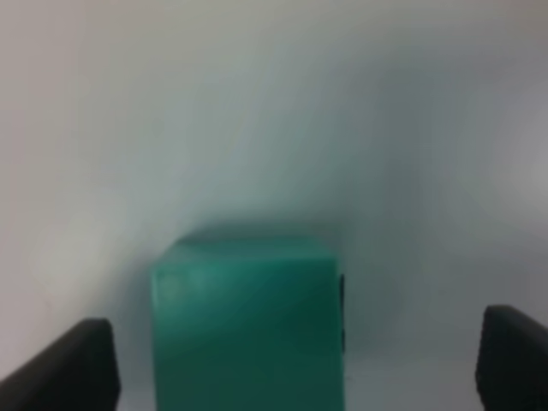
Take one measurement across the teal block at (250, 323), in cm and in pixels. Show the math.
Physical size: about 3.9 cm
Endpoints: (152, 323), (342, 323)
Size in pixels = 342 - 152 = 190 px
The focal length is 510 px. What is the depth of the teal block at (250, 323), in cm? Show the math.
Depth = focal length * physical size / size in pixels = 510 * 3.9 / 190 = 10.5 cm
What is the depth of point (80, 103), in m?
0.139
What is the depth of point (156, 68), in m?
0.140
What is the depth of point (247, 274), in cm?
10.8
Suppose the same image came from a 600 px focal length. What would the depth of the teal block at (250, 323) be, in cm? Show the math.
Depth = focal length * physical size / size in pixels = 600 * 3.9 / 190 = 12.3 cm
